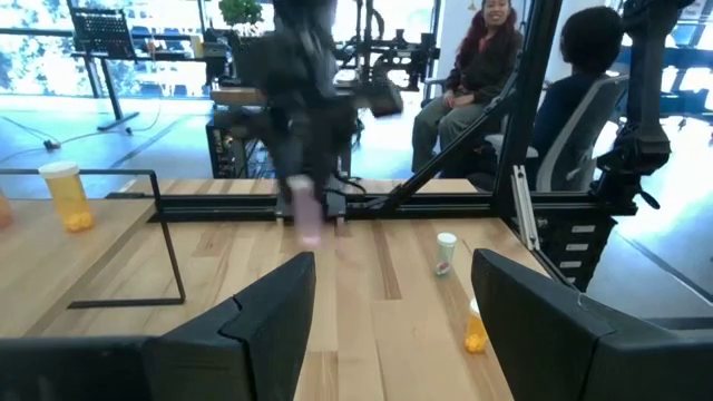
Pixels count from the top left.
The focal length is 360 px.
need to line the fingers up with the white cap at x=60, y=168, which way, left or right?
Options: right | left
left

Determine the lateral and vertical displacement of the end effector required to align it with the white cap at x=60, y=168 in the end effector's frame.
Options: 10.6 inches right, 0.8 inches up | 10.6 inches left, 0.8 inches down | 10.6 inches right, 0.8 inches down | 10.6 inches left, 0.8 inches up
10.6 inches left, 0.8 inches down

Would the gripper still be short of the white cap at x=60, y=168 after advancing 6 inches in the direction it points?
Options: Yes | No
Yes

